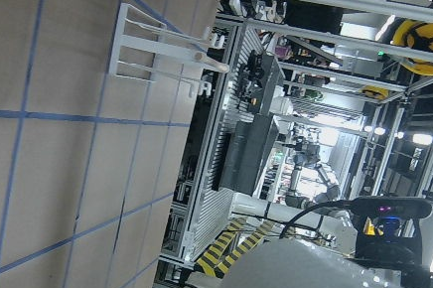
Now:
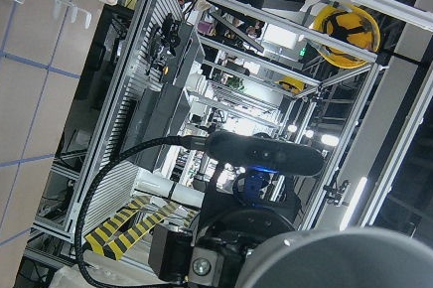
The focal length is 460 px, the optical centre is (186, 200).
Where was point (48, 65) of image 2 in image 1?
[169, 122]
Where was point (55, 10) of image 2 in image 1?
[172, 81]
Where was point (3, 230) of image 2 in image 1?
[141, 261]
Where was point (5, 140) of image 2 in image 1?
[143, 187]
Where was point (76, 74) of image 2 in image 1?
[187, 124]
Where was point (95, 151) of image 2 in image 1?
[199, 183]
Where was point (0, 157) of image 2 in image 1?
[140, 201]
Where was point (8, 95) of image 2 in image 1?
[145, 152]
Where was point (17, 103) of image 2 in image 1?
[150, 157]
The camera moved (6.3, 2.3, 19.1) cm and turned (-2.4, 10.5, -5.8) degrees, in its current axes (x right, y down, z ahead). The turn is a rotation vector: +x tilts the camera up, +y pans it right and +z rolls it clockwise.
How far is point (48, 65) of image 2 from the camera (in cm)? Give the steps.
In image 1: (169, 122)
Lens distortion: small
With the camera's turn undone = (169, 122) rotated by (2.4, -10.5, 5.8) degrees = (92, 94)
Disparity in x = 92 - 48 = 44 px
Pixels from centre = 92 - 186 = -94 px
Depth = (focal length * move right - pixels from centre * move ahead) / disparity = (460 * 6.3 - (-94) * 19.1) / 44 = (2898 - (-1795.4)) / 44 = 4693.4 / 44 = 106.7 cm
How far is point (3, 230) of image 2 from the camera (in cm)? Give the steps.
In image 1: (141, 261)
Lens distortion: small
With the camera's turn undone = (141, 261) rotated by (2.4, -10.5, 5.8) degrees = (49, 234)
Disparity in x = 49 - 3 = 46 px
Pixels from centre = 49 - 186 = -137 px
Depth = (focal length * move right - pixels from centre * move ahead) / disparity = (460 * 6.3 - (-137) * 19.1) / 46 = (2898 - (-2616.7)) / 46 = 5514.7 / 46 = 119.9 cm
